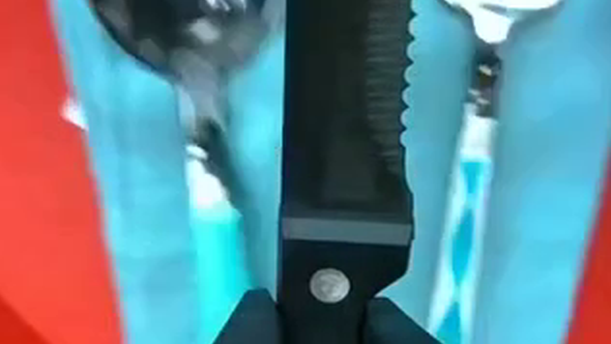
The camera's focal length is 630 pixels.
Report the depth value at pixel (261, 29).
The depth is 0.131 m.
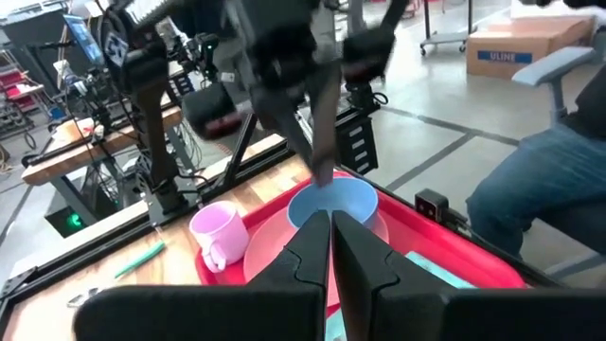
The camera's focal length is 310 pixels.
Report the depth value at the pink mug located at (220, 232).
The depth is 0.511 m.
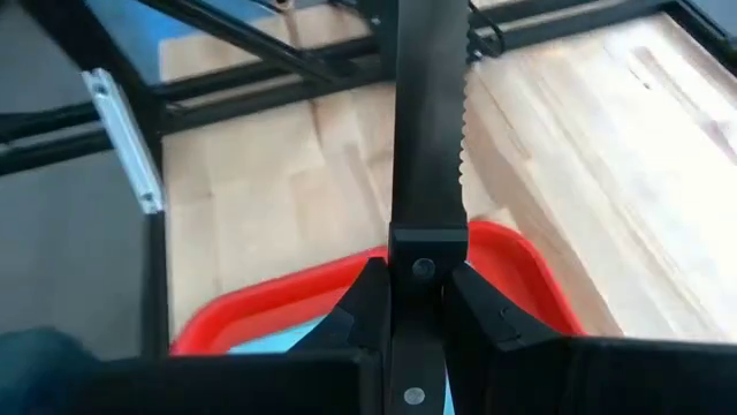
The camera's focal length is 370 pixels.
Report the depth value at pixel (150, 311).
The depth is 0.360 m.
